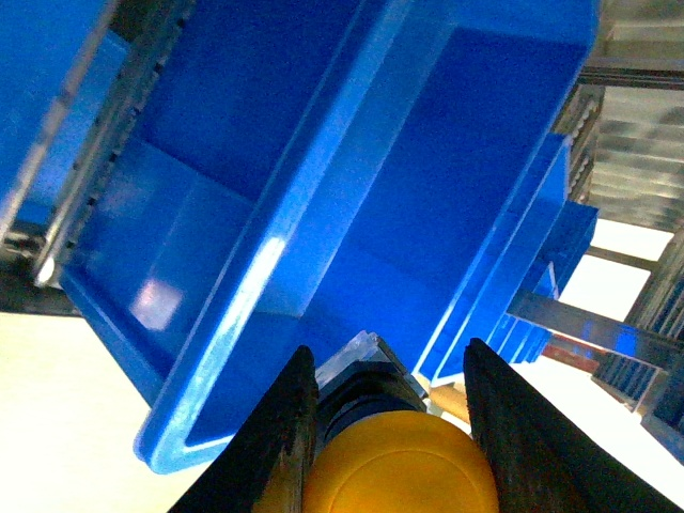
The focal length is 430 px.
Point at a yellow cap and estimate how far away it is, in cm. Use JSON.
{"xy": [395, 462], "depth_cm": 7.3}
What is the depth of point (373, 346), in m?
0.121
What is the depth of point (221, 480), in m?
0.061
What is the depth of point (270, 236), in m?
0.190
